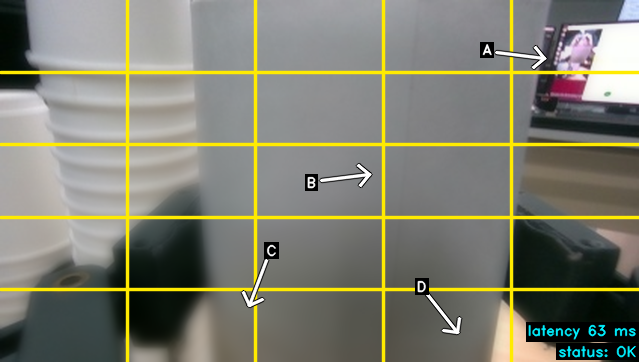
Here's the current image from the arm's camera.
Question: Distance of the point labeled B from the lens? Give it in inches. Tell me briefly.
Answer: Around 2.0 inches.

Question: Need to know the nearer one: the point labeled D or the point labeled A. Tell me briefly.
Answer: I'd say the point labeled D.

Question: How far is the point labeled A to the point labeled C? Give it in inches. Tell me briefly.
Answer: About 78.9 inches.

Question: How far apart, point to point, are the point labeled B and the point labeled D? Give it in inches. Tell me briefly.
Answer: It comes to 1.4 inches.

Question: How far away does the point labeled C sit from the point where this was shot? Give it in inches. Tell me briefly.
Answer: 2.4 inches from the camera.

